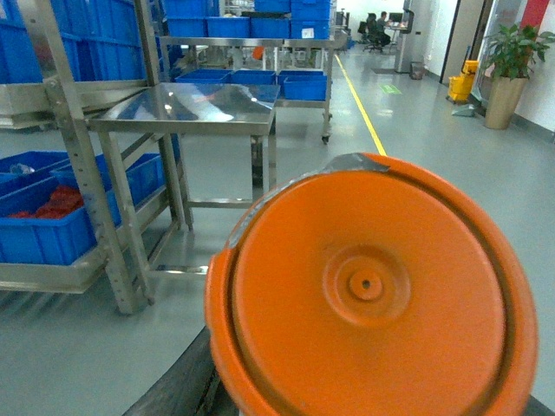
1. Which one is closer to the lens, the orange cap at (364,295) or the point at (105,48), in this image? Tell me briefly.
The orange cap at (364,295), I think.
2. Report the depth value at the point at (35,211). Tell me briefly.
1.35 m or so.
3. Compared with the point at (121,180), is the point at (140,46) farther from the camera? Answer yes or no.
yes
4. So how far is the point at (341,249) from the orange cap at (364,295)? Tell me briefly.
Looks like 0.01 m.
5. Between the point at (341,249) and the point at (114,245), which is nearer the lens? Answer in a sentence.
The point at (341,249) is closer.
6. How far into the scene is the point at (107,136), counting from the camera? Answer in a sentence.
That's 1.06 m.
